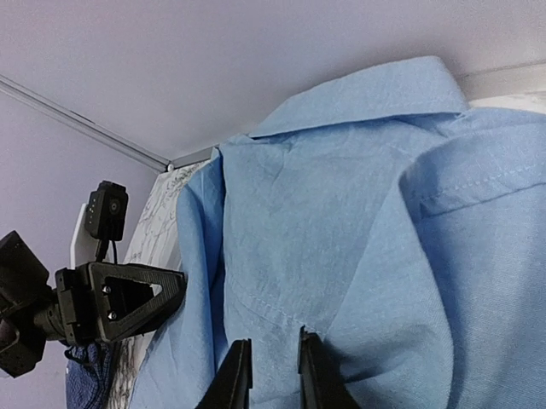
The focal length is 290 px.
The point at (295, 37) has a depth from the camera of 153 millimetres.
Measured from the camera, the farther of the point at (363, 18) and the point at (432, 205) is the point at (363, 18).
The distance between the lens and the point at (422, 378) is 62 millimetres.
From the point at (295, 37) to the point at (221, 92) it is 115 millimetres.
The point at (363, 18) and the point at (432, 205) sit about 97 millimetres from each other.
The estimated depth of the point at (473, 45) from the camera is 99 millimetres.
